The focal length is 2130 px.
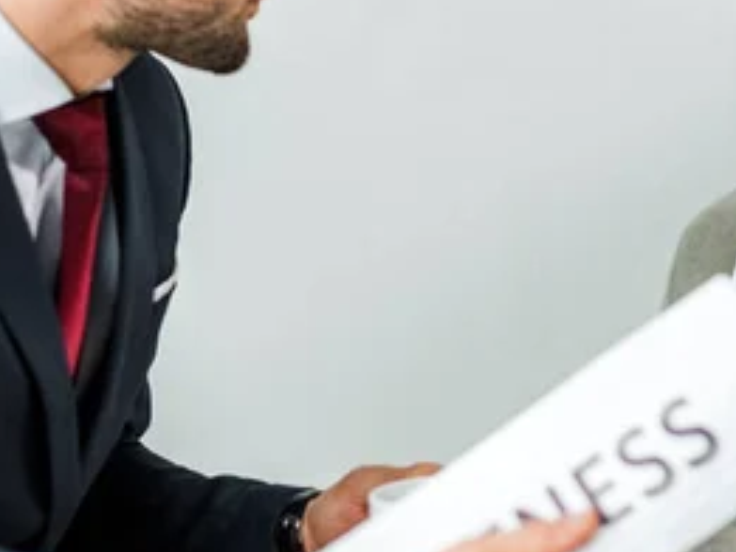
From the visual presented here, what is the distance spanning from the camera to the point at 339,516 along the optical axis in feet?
5.59

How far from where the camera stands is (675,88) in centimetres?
261

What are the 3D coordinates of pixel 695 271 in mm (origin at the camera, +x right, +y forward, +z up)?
(341, 2207, 4)

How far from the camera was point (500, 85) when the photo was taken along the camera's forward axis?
253cm

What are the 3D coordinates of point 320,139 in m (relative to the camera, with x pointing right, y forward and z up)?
(-0.06, 2.47, 0.16)

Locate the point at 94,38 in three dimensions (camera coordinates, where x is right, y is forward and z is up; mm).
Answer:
(-196, 1544, 171)

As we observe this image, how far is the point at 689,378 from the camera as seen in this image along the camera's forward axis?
1.24 meters

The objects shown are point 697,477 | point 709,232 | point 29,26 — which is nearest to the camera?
point 697,477

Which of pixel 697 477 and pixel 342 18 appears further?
pixel 342 18

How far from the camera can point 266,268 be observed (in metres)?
2.48

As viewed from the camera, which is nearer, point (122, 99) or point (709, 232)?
point (122, 99)

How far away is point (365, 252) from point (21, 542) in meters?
1.03

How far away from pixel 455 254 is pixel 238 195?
29 centimetres

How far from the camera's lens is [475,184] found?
2.55 meters

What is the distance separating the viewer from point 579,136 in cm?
259

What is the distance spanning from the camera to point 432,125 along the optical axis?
252 centimetres

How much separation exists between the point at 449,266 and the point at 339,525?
89 cm

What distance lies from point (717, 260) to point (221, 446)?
0.65 m

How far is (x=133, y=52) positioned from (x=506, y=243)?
1.07 metres

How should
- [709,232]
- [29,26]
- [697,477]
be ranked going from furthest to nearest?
[709,232], [29,26], [697,477]

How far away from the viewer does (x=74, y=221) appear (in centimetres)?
160

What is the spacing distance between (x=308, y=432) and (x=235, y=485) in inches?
30.0

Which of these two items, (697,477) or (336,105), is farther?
(336,105)
